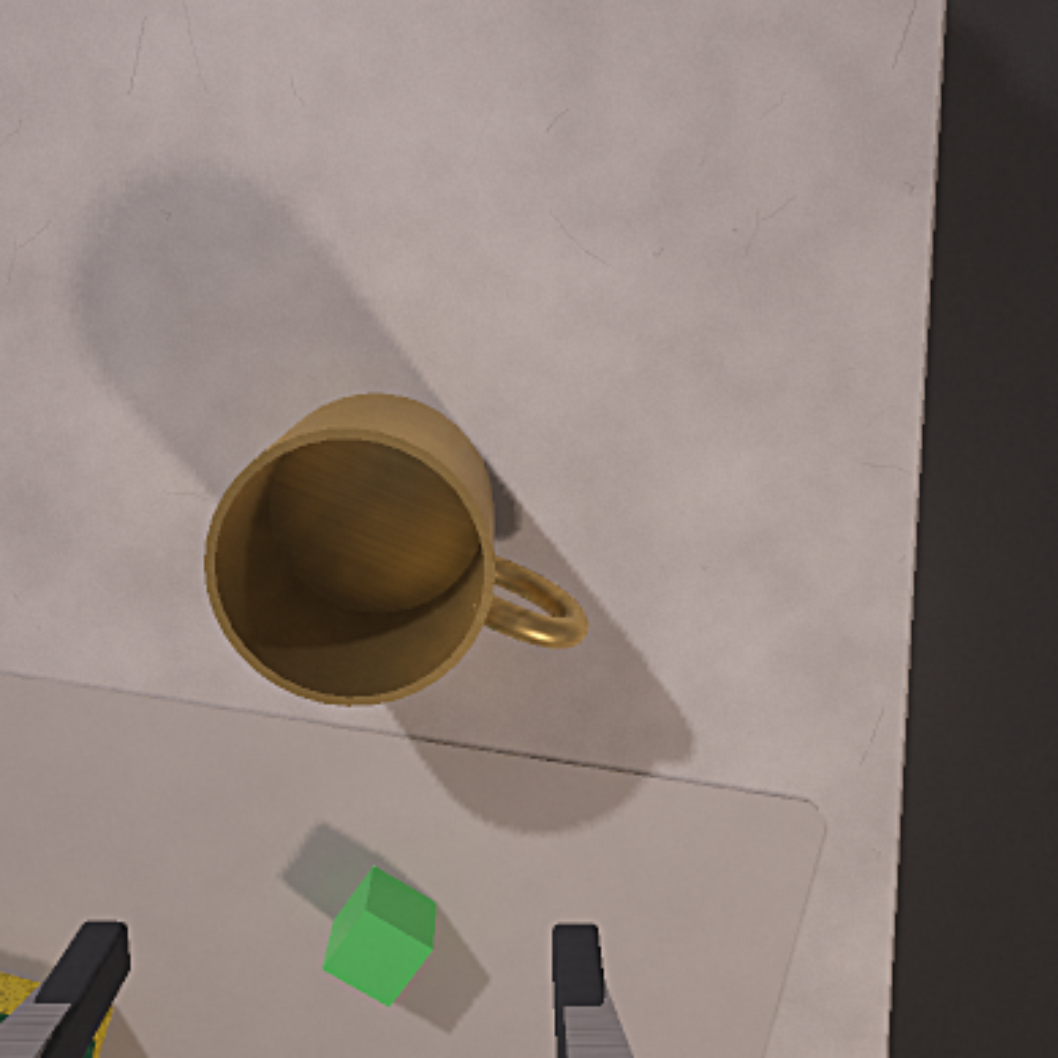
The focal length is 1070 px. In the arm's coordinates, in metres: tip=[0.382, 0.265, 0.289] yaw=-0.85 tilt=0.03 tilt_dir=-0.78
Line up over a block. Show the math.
Block: pixel (382, 936)
Going straight down, the gripper lands at: (436, 501)
Error right in the picture ≈ -0.021 m
Error up in the picture ≈ -0.159 m
Picture right, in the arm's axes = (cos(yaw), sin(yaw)) = (cos(-0.85), sin(-0.85)) = (0.660, -0.751)
Picture up, in the arm's axes = (-sin(yaw), cos(yaw)) = (0.751, 0.660)
Move = error right · picture right + error up · picture up = -0.021 · (0.660, -0.751) + (-0.159) · (0.751, 0.660) = (-0.133, -0.089) m
Target = tip + move = (0.382, 0.265) + (-0.133, -0.089) = (0.249, 0.176) m
Length of the move = √((-0.133)² + (-0.089)²) = 0.160 m
Already lined up (within 0.02 m)? 0.160 ≥ 0.02, so no
